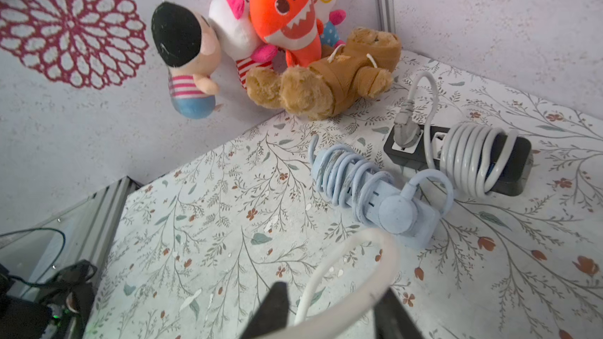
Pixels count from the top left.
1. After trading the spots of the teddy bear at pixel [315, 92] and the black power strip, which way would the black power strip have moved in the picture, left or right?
left
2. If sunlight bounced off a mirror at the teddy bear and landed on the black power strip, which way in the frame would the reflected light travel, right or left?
right
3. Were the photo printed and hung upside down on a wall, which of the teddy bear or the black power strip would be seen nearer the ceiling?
the black power strip
